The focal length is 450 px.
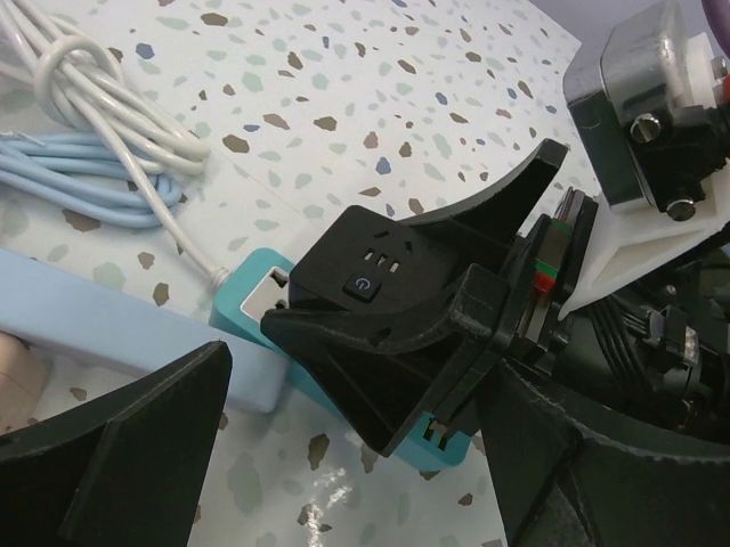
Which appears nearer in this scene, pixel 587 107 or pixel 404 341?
pixel 587 107

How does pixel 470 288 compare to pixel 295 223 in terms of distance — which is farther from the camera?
pixel 295 223

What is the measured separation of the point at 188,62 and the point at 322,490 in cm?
31.1

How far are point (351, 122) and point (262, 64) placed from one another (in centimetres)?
8.5

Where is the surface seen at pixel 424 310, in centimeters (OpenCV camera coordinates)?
(1.6, 1.0, 13.9)

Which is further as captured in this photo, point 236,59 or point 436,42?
point 436,42

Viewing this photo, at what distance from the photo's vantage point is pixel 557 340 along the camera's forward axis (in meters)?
0.134

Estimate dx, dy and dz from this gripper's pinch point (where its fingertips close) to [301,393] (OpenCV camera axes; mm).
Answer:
(-32, 42, 103)

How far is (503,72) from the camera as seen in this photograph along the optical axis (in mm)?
485

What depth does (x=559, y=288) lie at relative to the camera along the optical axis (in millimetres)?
130

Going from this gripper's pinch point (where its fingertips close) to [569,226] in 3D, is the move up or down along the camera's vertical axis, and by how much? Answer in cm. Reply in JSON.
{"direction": "up", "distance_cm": 4.1}

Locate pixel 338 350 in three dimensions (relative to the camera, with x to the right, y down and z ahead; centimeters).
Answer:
(-1.5, 3.2, 19.2)

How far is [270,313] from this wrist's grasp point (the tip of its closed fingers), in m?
0.075

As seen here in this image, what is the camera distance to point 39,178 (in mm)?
234

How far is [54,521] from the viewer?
0.065m

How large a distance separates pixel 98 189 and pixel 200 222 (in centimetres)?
5.7

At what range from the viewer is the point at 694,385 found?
0.142 metres

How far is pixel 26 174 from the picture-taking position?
0.230m

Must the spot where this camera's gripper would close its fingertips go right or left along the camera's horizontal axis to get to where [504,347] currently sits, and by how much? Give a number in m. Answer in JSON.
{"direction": "right", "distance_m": 0.043}

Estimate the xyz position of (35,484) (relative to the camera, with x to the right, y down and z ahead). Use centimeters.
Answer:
(-4.7, 2.9, 6.1)

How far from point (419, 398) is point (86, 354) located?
14.9cm

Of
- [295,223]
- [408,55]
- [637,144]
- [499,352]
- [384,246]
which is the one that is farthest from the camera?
[408,55]

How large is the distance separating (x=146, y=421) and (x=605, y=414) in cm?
9.2

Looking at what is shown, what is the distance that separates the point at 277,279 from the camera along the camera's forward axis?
240 mm

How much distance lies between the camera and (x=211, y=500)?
213mm

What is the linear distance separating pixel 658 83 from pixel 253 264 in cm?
19.6

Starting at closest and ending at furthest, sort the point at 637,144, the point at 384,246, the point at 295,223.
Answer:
the point at 637,144 < the point at 384,246 < the point at 295,223
